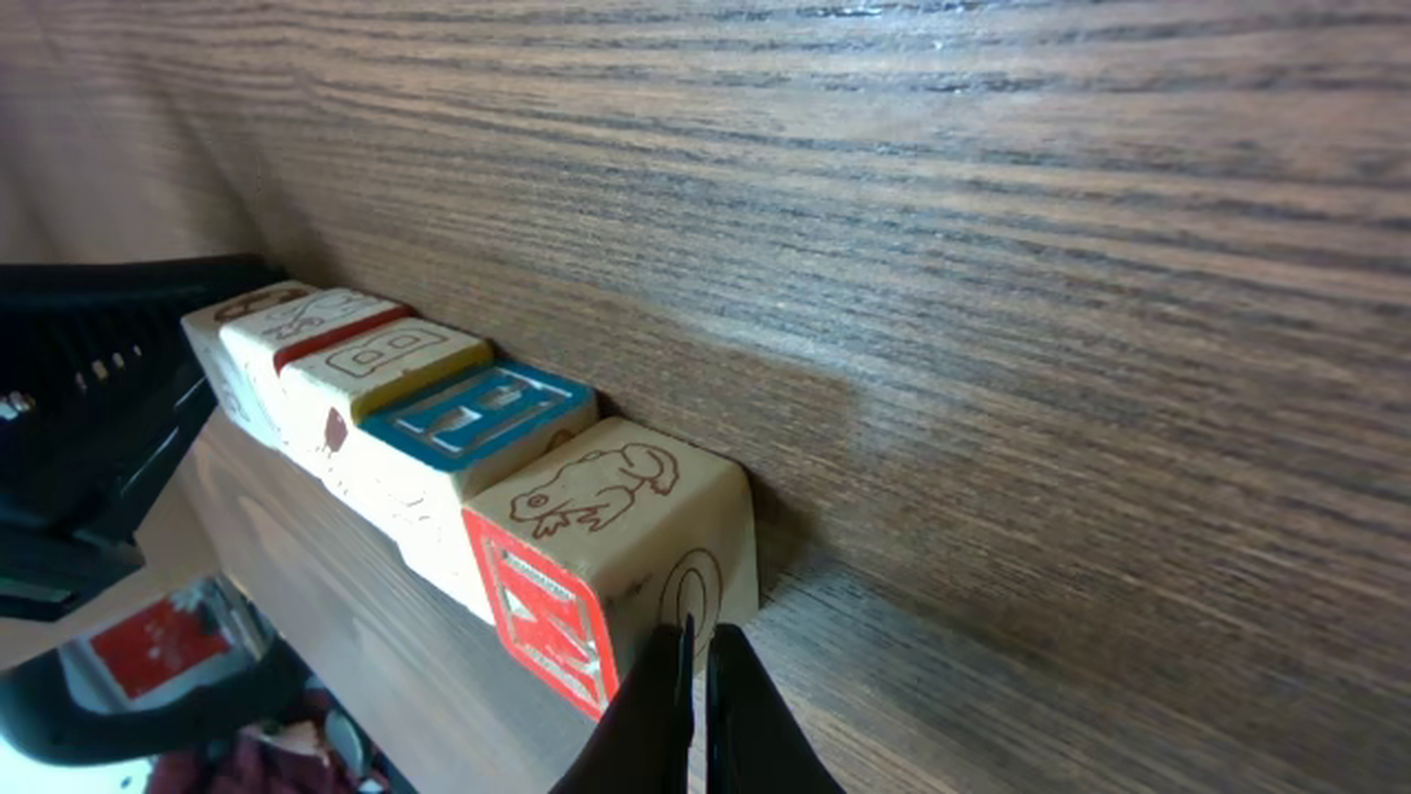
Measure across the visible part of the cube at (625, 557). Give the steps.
Physical size: about 4.4 cm
Edge pixels: (499, 632), (746, 486)
Size in pixels = sqrt((746 - 499)^2 + (632 - 486)^2) = 287 px
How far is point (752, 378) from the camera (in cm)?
9.4
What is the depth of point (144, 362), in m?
0.172
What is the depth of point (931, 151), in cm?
6.7
